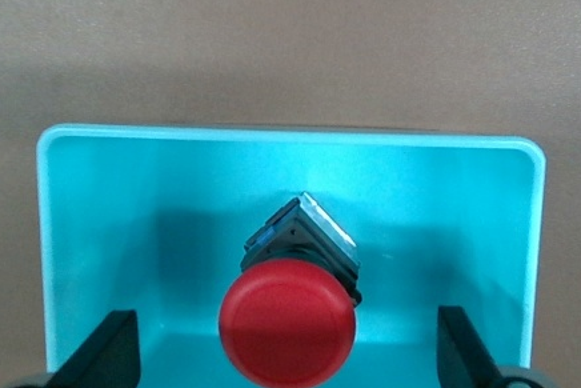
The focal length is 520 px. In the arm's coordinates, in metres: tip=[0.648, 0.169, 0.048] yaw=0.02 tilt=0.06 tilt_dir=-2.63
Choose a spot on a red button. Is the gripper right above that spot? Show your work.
Red button: at (287, 326)
Where the gripper would land: (290, 321)
Error right in the image ≈ 0.001 m
Error up in the image ≈ 0.009 m
Image right, in the arm's axes = (cos(yaw), sin(yaw)) = (cos(0.02), sin(0.02)) = (1.000, 0.020)
Image up, in the arm's axes = (-sin(yaw), cos(yaw)) = (-0.020, 1.000)
Move = error right · image right + error up · image up = 0.001 · (1.000, 0.020) + 0.009 · (-0.020, 1.000) = (0.001, 0.009) m
Goal = tip + move = (0.648, 0.169) + (0.001, 0.009) = (0.649, 0.178) m
Length of the move = √(0.001² + 0.009²) = 0.009 m
Lined up (within 0.02 m)? 0.009 < 0.02, so yes
